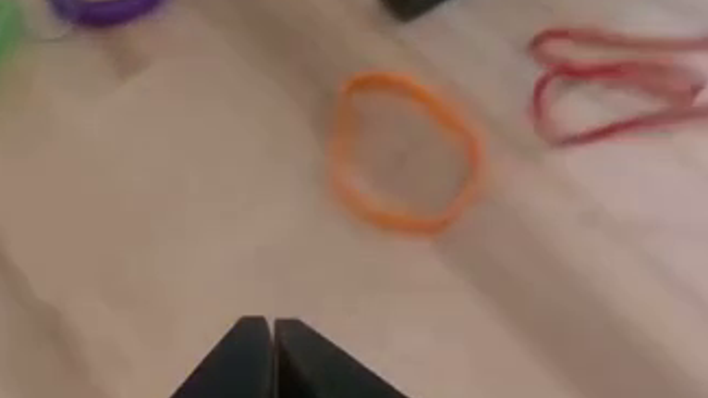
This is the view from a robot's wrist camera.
From where the picture was taken, pixel (149, 383) is about one hundred ninety-eight millimetres away.
Taking depth into account, pixel (445, 259) and pixel (149, 383) are one hundred millimetres apart.
Relative to the camera, pixel (445, 259) sits at a depth of two hundred thirty-one millimetres.
The distance of pixel (436, 290) from pixel (147, 216) is about ninety-six millimetres.
The scene depth at pixel (576, 270) is two hundred thirty-four millimetres.
As the crow flies, pixel (144, 172) to pixel (153, 183) is six millimetres.
